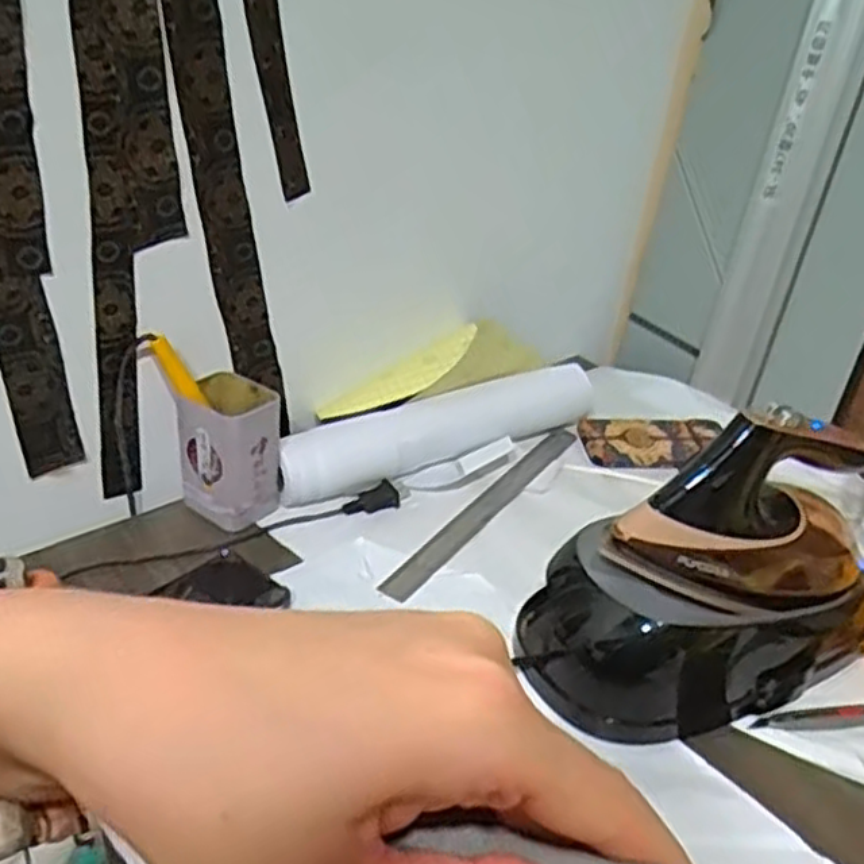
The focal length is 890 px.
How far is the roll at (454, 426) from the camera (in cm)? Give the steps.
Edge pixels: (281, 473), (592, 392)
Real size ~ 31.5 cm
Apparent size = sqrt((592 - 281)**2 + (473 - 392)**2) = 321 px
Distance from the camera = focal length * real size / apparent size = 890 * 31.5 / 321 = 87.3 cm
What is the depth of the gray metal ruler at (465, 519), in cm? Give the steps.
Edge pixels: (389, 597), (567, 430)
Real size ~ 22.7 cm
Apparent size = sqrt((567 - 389)**2 + (597 - 430)**2) = 244 px
Distance from the camera = focal length * real size / apparent size = 890 * 22.7 / 244 = 82.8 cm
